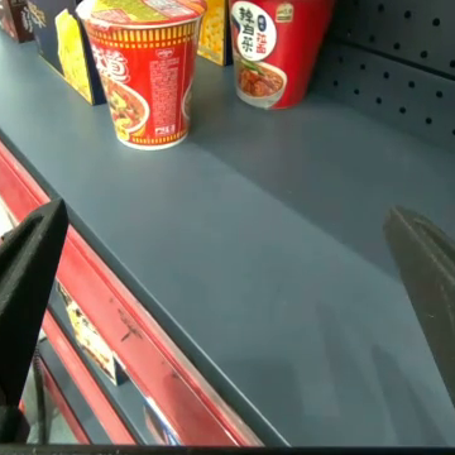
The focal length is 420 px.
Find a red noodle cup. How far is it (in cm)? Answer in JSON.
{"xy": [278, 25], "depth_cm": 36.3}
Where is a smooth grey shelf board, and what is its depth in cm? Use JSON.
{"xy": [230, 221], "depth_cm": 29.8}
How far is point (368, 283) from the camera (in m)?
0.259
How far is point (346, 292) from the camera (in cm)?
25.4
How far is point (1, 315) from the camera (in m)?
0.080
